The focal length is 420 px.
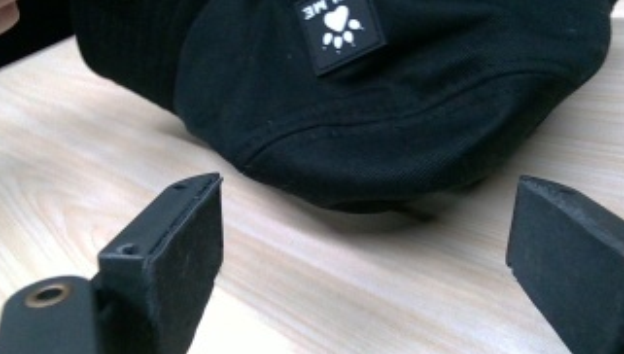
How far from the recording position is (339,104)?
0.517ft

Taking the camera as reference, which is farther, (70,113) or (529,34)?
(70,113)

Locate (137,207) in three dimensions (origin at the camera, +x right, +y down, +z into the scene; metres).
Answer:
(-0.100, 0.017, 0.244)

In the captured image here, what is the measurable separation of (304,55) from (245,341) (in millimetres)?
110

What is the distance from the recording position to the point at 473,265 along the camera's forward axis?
0.518ft

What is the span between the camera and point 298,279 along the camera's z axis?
0.175 m

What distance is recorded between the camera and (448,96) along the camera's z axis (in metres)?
0.144

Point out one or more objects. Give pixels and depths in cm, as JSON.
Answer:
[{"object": "hat", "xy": [380, 59], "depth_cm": 15.0}]

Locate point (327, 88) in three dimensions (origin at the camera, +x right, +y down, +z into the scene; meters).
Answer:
(0.006, -0.033, 0.159)

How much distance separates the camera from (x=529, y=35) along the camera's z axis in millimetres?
142

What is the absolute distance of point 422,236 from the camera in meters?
0.176

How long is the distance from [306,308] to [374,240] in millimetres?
41

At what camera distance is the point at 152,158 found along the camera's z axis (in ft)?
0.930

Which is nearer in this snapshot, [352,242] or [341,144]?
[341,144]

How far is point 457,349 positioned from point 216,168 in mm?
170

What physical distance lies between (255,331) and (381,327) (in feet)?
0.157

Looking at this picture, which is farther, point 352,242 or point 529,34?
point 352,242

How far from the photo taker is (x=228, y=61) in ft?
0.610
